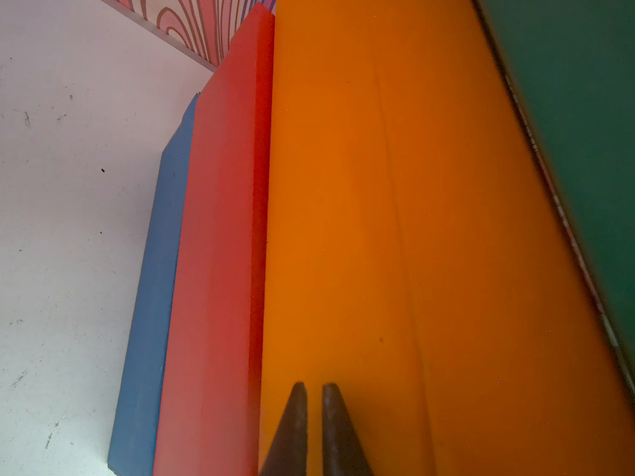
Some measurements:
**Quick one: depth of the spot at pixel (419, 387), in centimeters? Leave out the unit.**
8.7

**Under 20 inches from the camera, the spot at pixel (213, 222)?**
yes

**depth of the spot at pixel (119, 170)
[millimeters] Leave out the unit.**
334

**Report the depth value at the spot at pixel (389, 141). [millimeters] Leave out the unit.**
109

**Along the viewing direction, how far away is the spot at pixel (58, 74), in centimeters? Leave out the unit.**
31.8

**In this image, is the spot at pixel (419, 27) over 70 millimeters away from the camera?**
yes

